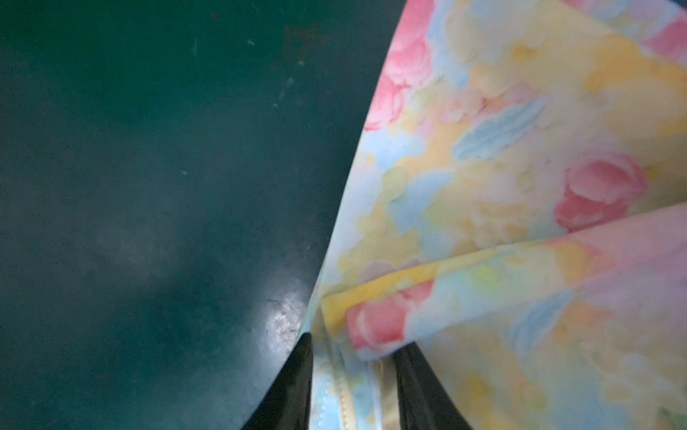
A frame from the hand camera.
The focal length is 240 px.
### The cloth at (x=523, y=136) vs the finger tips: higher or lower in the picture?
higher

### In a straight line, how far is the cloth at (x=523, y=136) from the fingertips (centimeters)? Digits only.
10.2

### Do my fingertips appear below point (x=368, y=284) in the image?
yes

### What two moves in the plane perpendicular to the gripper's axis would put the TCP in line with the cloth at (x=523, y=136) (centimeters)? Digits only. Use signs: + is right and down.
[6.7, -7.1]

